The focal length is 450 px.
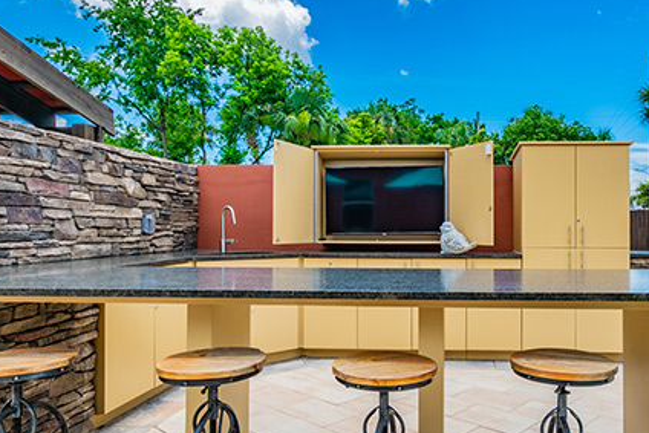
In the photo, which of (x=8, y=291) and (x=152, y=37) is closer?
(x=8, y=291)

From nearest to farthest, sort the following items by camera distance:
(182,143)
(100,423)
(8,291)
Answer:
1. (8,291)
2. (100,423)
3. (182,143)

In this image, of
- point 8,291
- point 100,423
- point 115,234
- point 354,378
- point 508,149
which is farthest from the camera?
point 508,149

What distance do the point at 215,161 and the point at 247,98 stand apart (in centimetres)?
255

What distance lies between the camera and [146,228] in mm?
3887

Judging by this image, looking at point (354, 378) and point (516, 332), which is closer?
point (354, 378)

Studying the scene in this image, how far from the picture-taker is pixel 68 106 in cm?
433

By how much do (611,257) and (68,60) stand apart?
17.0 meters

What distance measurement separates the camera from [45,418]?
7.86 ft

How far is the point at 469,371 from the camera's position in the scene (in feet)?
11.8

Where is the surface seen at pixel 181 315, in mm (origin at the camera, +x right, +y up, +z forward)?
(-945, -703, 3301)

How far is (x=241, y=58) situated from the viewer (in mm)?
16406

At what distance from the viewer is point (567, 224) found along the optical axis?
12.0ft

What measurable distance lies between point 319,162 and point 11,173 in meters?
2.45

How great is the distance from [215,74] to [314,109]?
374cm

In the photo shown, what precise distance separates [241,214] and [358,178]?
53.1 inches

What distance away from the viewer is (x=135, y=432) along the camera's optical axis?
276 centimetres

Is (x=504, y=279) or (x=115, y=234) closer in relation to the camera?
(x=504, y=279)

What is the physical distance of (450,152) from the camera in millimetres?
4237

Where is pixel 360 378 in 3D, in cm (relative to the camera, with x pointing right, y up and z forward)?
(12, -49, 133)

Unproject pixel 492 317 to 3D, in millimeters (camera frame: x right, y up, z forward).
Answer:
(1517, -912, 3773)

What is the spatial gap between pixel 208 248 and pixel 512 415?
3481 millimetres

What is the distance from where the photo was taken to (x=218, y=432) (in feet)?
5.22
